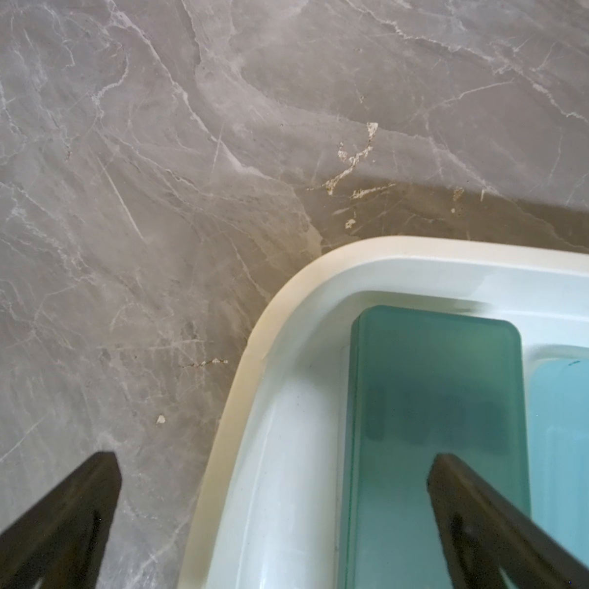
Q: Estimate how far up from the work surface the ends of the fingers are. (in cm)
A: about 9.2 cm
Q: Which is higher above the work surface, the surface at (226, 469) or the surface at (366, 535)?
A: the surface at (226, 469)
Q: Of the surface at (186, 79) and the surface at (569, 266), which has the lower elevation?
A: the surface at (186, 79)
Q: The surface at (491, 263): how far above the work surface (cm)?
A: about 8.0 cm
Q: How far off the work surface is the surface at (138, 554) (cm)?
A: about 0.0 cm
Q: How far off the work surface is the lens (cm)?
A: about 19.7 cm
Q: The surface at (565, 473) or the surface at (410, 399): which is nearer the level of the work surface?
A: the surface at (565, 473)
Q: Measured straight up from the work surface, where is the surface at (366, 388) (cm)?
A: about 5.2 cm
